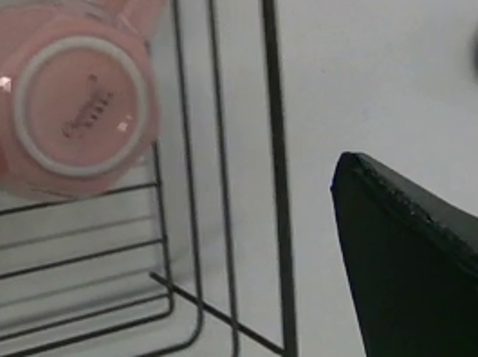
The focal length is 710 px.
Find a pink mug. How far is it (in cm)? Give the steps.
Pixel: (40, 83)
Endpoints: (35, 0), (86, 195)
Apparent size = √((86 - 35)² + (195 - 0)²) = 202 px
True size ≈ 7.0 cm
Distance = focal length × true size / apparent size = 710 × 7.0 / 202 = 24.6 cm
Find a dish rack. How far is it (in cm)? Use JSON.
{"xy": [103, 341], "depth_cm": 38.8}
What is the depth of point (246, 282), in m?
0.42
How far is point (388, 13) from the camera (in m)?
0.46
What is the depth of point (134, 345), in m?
0.40
